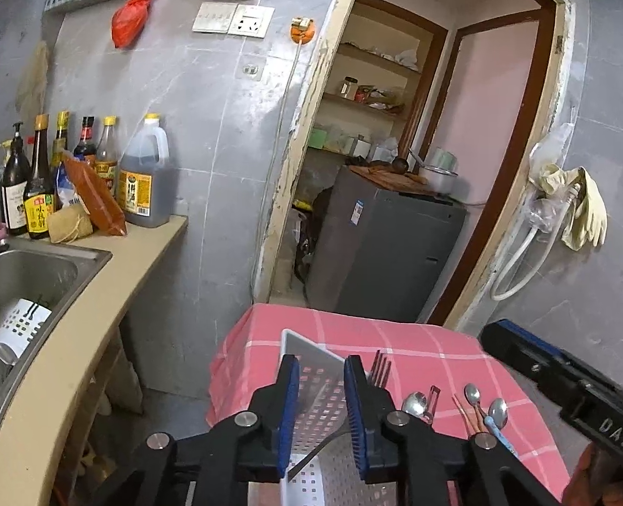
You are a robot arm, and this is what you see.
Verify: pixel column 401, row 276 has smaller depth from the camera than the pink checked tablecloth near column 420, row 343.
Nope
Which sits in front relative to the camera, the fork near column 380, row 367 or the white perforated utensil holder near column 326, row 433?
The white perforated utensil holder
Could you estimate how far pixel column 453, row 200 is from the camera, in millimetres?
Around 1257 millimetres
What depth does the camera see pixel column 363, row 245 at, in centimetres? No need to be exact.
Around 117 centimetres
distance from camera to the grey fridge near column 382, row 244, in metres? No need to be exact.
Around 1.18 metres
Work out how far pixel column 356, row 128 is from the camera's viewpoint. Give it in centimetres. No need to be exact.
Around 192 centimetres
